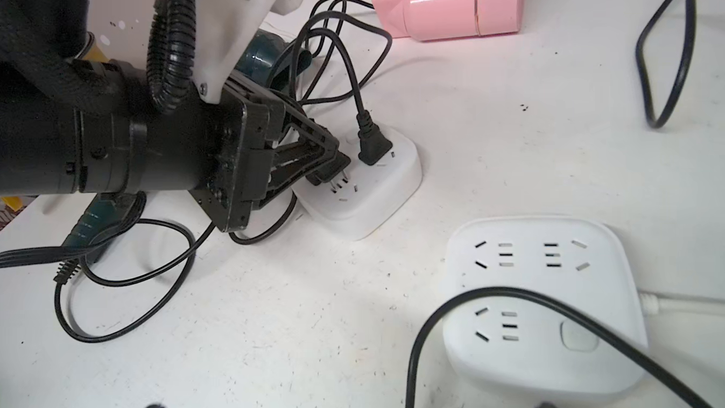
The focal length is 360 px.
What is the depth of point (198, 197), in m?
0.206
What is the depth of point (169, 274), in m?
0.345
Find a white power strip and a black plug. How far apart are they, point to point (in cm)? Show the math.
White power strip: at (350, 204), depth ≈ 28.3 cm
Black plug: at (375, 144), depth ≈ 29.6 cm
Difference across the image ≈ 5.0 cm
Depth difference = 29.6 − 28.3 = 1.3 cm
Total distance = √(difference across the image² + depth difference²) = √(5.0² + 1.3²) = 5.2 cm
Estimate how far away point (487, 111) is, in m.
0.336
